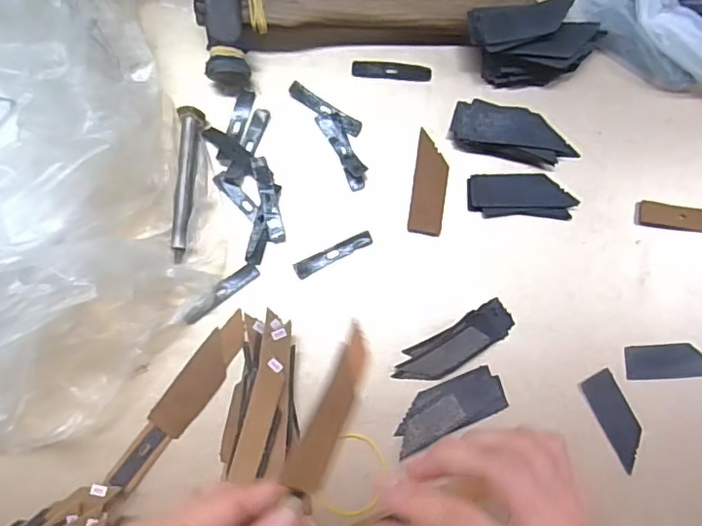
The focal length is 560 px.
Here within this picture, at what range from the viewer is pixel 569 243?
0.369 m

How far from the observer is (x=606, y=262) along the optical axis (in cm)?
36.7

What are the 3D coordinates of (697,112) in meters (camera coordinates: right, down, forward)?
(0.244, -0.105, 0.382)

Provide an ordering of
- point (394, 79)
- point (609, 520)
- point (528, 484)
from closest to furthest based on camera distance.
point (528, 484) → point (609, 520) → point (394, 79)

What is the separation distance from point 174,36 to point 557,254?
0.288 metres

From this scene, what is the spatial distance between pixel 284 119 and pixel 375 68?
7.1 cm

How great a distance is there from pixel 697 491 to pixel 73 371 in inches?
15.79

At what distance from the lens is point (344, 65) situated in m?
0.388

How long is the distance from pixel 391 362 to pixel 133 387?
6.20 inches

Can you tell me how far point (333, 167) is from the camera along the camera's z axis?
0.375 metres

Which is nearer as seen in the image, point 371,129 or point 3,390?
point 3,390

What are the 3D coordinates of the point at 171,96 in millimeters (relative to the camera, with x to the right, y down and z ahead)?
(-112, -103, 379)

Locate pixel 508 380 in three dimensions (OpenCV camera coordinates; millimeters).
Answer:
(102, 76, 348)

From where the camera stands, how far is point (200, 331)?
354 millimetres

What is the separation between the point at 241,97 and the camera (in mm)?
379

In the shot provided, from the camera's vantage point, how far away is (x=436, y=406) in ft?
1.110

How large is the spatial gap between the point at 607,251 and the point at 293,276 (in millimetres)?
211

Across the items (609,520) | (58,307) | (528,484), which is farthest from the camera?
(609,520)

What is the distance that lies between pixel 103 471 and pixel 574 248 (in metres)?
0.325

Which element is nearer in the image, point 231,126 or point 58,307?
point 58,307

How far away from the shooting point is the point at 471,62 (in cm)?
39.2

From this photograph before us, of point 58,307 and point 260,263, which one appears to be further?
point 260,263

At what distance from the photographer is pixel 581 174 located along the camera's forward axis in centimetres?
37.4
